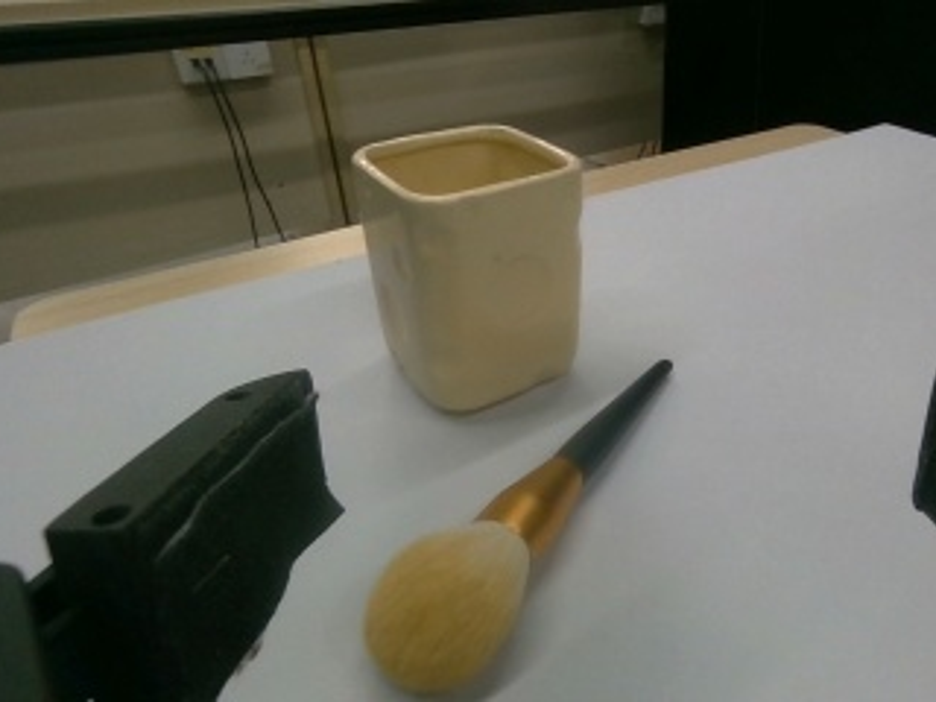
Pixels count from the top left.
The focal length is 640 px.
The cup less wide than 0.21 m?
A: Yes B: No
A
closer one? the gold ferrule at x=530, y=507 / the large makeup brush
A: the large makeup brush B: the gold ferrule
A
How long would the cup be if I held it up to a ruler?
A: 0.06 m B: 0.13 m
B
